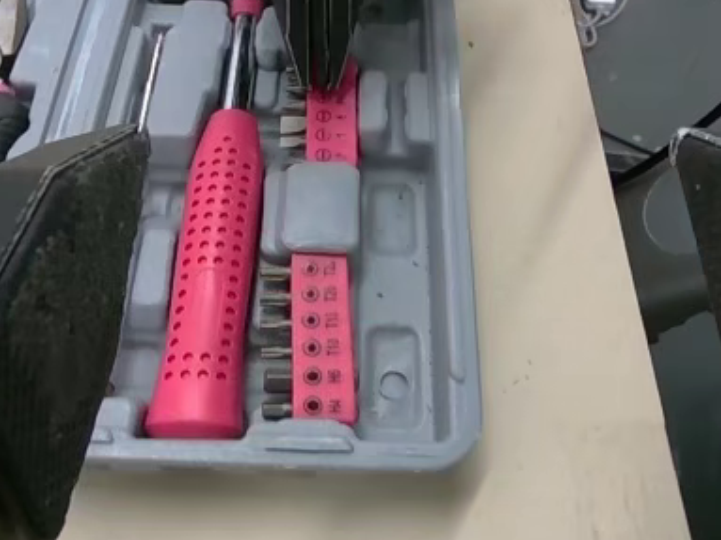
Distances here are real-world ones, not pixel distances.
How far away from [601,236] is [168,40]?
160 millimetres

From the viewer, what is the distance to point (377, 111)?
0.244 metres

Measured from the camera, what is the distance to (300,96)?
9.72 inches

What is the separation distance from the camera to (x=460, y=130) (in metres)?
0.242

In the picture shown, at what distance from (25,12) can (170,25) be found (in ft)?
0.162

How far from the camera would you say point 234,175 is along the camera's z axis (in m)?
0.222

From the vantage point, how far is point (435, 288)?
22.1cm

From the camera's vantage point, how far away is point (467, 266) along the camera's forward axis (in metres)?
0.222

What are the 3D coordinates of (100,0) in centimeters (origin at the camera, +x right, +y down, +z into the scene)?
(-8.9, -9.2, 24.6)

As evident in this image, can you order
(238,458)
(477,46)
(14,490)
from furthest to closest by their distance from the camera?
(477,46)
(238,458)
(14,490)

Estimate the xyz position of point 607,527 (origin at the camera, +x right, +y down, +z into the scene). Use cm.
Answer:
(6.5, 6.8, 20.1)

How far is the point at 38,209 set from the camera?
0.222 ft

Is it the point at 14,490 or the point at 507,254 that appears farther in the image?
the point at 507,254

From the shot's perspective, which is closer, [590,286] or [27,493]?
[27,493]

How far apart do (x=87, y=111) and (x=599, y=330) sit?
0.171 metres

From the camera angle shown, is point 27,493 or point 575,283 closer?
point 27,493

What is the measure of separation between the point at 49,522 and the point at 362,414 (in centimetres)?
13.9

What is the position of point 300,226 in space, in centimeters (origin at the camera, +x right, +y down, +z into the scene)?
(-1.8, -1.3, 21.8)

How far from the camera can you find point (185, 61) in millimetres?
244

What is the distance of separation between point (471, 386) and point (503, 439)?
0.77 inches

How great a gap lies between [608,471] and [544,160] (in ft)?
0.350

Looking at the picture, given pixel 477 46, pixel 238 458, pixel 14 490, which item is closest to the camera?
pixel 14 490

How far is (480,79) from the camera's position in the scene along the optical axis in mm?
276
